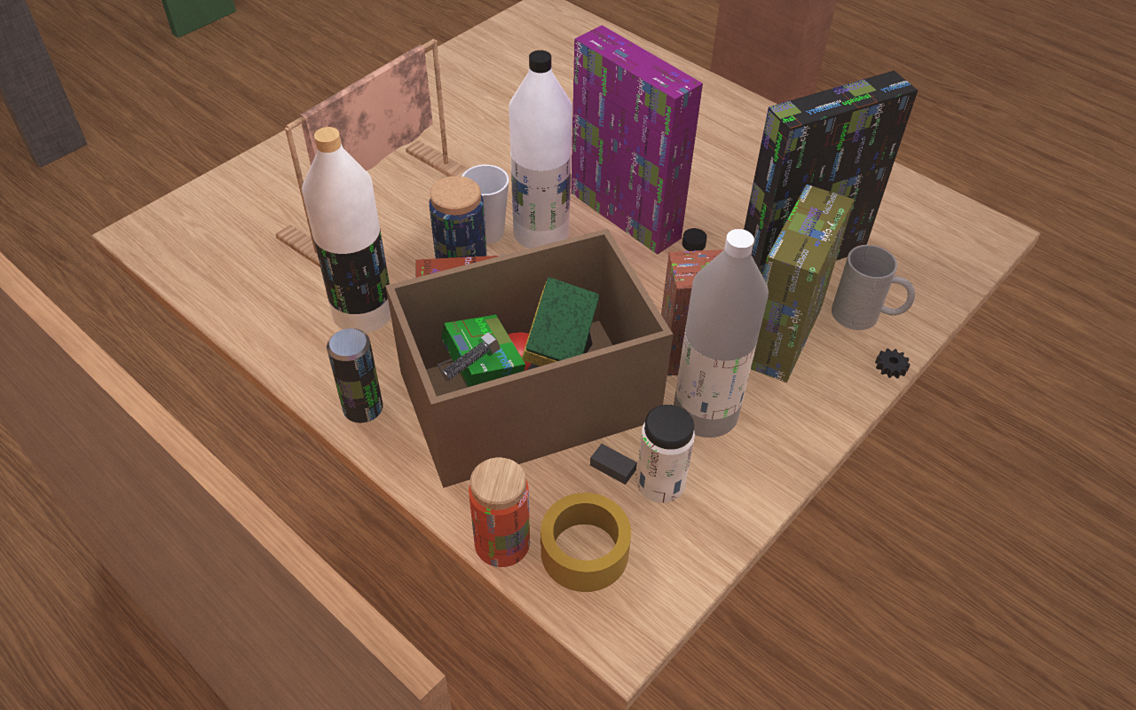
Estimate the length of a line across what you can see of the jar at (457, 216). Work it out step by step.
Real size ≈ 7.4 cm
Edge pixels: (430, 218), (484, 215)
Apparent size = √((484 − 430)² + (218 − 215)²) = 54 px
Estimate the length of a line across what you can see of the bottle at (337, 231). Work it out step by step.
Real size ≈ 8.5 cm
Edge pixels: (314, 237), (378, 222)
Apparent size = √((378 − 314)² + (237 − 222)²) = 66 px
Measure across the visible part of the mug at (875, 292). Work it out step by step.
Real size ≈ 11.3 cm
Edge pixels: (864, 329), (889, 252)
Apparent size = √((889 − 864)² + (329 − 252)²) = 81 px
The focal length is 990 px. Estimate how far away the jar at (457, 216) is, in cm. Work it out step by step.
Depth = focal length × real size ÷ apparent size = 990 × 7.4 ÷ 54 = 135.7 cm
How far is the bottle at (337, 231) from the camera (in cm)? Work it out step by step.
Depth = focal length × real size ÷ apparent size = 990 × 8.5 ÷ 66 = 127.5 cm
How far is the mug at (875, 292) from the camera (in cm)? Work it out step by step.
Depth = focal length × real size ÷ apparent size = 990 × 11.3 ÷ 81 = 138.1 cm
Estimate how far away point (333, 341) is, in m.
1.215
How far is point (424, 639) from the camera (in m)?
1.858
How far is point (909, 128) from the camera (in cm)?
292.3
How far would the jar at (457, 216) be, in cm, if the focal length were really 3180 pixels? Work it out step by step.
Depth = focal length × real size ÷ apparent size = 3180 × 7.4 ÷ 54 = 435.8 cm
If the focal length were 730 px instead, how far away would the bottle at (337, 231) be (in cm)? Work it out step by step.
Depth = focal length × real size ÷ apparent size = 730 × 8.5 ÷ 66 = 94.0 cm
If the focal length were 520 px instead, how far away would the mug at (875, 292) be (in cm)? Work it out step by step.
Depth = focal length × real size ÷ apparent size = 520 × 11.3 ÷ 81 = 72.5 cm
